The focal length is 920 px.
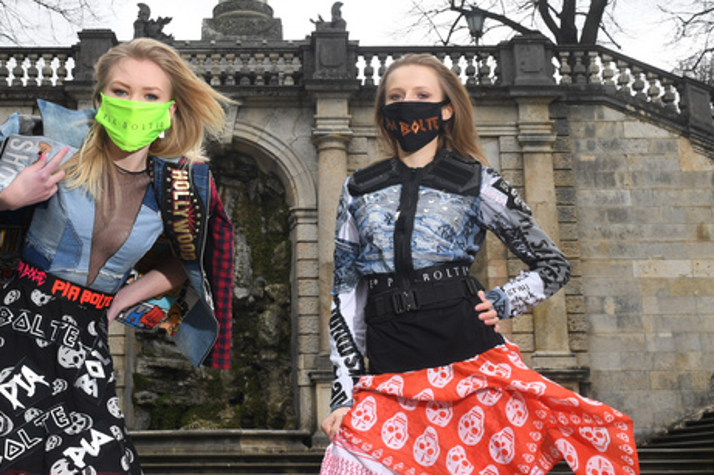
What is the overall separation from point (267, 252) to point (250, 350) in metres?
1.82

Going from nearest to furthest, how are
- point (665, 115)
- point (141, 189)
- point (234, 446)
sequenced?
1. point (141, 189)
2. point (234, 446)
3. point (665, 115)

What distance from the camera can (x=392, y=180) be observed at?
10.2 ft

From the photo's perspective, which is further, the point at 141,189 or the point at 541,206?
the point at 541,206

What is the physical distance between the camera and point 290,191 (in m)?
15.9

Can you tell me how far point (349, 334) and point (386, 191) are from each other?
1.62ft

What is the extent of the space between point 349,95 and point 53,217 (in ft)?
44.3

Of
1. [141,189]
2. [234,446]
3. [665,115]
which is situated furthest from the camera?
[665,115]

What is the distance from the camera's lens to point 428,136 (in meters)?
3.17

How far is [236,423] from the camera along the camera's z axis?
1601 centimetres

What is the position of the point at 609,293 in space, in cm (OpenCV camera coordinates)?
(412, 91, 1552)

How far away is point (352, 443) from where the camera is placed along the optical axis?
270cm

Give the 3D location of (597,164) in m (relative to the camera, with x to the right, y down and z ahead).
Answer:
(4.08, -1.25, 16.06)

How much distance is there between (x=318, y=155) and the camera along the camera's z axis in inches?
616

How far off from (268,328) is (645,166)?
7.12 meters

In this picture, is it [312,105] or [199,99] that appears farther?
[312,105]

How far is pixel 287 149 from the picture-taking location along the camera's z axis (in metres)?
15.8

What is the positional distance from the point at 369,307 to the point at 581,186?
13570mm

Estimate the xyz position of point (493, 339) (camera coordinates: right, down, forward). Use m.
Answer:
(0.42, 0.32, 2.91)

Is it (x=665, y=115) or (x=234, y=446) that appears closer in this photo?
(x=234, y=446)

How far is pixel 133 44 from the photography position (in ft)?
8.90

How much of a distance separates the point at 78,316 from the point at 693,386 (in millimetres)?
14292

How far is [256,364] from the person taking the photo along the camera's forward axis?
1660 centimetres
